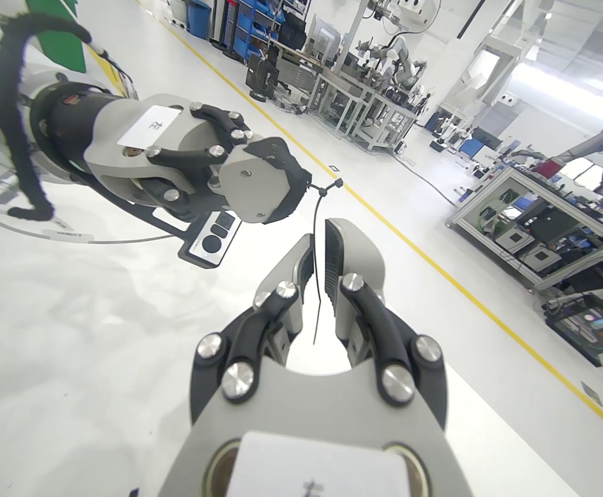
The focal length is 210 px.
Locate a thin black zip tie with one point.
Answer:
(313, 213)

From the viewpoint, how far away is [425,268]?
6.281 ft

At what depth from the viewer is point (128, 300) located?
25.1cm

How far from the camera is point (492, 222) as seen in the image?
2.631 meters

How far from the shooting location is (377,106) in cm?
361.0

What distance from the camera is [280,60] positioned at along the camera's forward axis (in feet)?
11.130

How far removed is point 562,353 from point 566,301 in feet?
2.004

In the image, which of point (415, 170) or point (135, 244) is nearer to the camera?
point (135, 244)

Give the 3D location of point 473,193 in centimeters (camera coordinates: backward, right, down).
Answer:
(-283.0, 207.4, -52.2)

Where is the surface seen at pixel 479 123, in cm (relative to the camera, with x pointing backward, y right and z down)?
(-514.8, 391.3, -268.0)

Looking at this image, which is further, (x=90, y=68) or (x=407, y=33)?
(x=407, y=33)

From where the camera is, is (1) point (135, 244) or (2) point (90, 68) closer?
(1) point (135, 244)

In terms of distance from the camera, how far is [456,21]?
4.265 meters

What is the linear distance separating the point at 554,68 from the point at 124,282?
7.244 metres

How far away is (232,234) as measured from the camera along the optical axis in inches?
9.04

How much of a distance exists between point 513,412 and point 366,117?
3.986 meters

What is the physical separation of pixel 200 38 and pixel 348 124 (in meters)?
3.496

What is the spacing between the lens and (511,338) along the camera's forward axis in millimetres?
1723
